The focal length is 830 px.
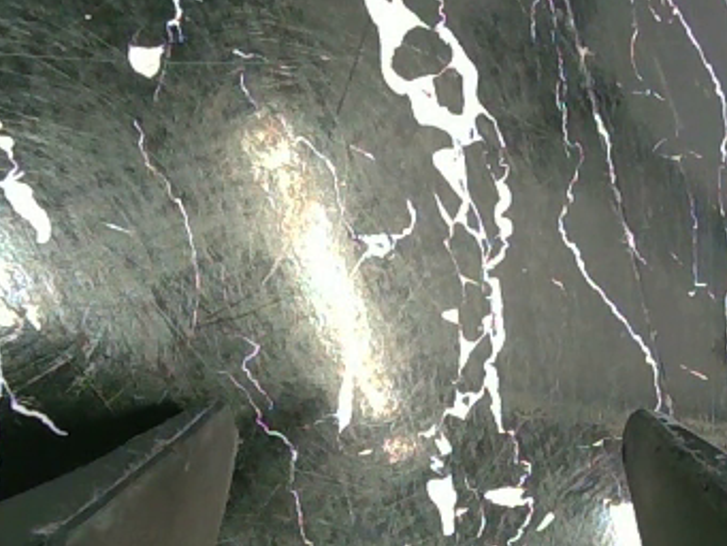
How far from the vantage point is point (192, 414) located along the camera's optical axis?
0.142 metres

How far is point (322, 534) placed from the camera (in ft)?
0.553

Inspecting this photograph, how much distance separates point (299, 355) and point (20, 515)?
0.250 ft

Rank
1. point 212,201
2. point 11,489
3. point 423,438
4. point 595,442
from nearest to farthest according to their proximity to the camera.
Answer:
point 11,489 → point 212,201 → point 423,438 → point 595,442

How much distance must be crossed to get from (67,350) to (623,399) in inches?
5.85

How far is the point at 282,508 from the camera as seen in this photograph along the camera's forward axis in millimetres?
163

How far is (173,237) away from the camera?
0.152m

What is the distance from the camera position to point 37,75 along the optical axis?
0.140m

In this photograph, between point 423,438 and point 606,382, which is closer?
point 423,438

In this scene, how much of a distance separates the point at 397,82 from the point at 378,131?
0.040ft

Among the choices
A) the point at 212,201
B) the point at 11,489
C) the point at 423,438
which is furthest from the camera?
the point at 423,438

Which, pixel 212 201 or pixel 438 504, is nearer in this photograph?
pixel 212 201

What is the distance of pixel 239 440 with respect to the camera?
6.24 inches

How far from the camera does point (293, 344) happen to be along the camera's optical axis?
166 mm

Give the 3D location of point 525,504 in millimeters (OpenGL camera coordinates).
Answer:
(41, -58, -202)

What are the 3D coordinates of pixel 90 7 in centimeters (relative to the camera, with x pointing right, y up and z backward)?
(-4.5, 4.4, -14.5)

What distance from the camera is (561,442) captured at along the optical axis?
210mm

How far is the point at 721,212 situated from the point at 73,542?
0.728 ft

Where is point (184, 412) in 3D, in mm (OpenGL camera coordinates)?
(-31, -24, -145)

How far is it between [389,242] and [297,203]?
0.077 feet

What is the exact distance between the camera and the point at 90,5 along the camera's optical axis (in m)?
0.145

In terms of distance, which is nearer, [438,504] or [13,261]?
[13,261]

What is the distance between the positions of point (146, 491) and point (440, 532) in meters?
0.093
